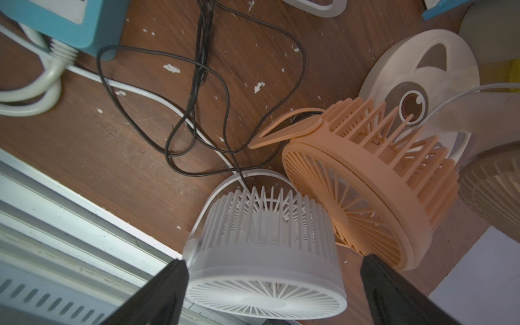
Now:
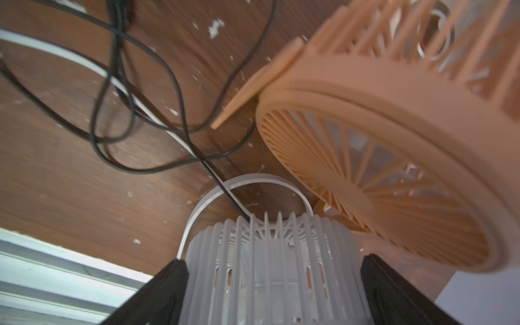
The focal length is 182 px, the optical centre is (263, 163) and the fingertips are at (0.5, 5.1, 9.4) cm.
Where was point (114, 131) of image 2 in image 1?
[180, 148]
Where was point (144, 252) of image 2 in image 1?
[182, 236]
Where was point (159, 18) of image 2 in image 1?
[223, 78]
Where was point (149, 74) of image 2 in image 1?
[209, 114]
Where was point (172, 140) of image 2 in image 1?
[217, 157]
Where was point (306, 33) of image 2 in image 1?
[320, 94]
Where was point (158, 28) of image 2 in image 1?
[221, 85]
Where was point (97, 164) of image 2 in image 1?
[165, 168]
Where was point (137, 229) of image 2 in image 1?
[180, 218]
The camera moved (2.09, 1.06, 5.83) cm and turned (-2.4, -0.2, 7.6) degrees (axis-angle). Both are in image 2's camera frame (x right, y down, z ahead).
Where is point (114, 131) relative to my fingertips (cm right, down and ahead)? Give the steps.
In image 1: (180, 148)
Lens distortion: small
Without the rotation = (180, 148) rotated by (2.4, 0.2, -7.6) degrees = (179, 151)
Shift in x = 179 - 114 = 65 px
Pixels from centre = 179 - 263 = -84 px
Depth = (focal length * move right - pixels from centre * move ahead) / shift = (182 * 2.09 - (-84) * 5.83) / 65 = (380.38 - (-489.72)) / 65 = 870.1 / 65 = 13.4 cm
Right of the camera ≈ -11.0 cm
Down from the camera ≈ -2.2 cm
Offset = (right, down, depth) - fingertips = (-11.0, -2.2, 13.4) - (0.5, 5.1, 9.4) = (-11.5, -7.3, 4.0) cm
Is that point where the fingertips would close? no
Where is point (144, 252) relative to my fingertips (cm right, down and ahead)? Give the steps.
In image 1: (182, 236)
Lens distortion: small
Without the rotation = (182, 236) rotated by (2.4, 0.2, -7.6) degrees = (194, 237)
Shift in x = 194 - 144 = 50 px
Pixels from centre = 194 - 263 = -69 px
Depth = (focal length * move right - pixels from centre * move ahead) / shift = (182 * 2.09 - (-69) * 5.83) / 50 = (380.38 - (-402.27)) / 50 = 782.65 / 50 = 15.7 cm
Right of the camera ≈ -10.3 cm
Down from the camera ≈ 7.1 cm
Offset = (right, down, depth) - fingertips = (-10.3, 7.1, 15.7) - (0.5, 5.1, 9.4) = (-10.8, 2.0, 6.3) cm
Is that point where the fingertips would close? no
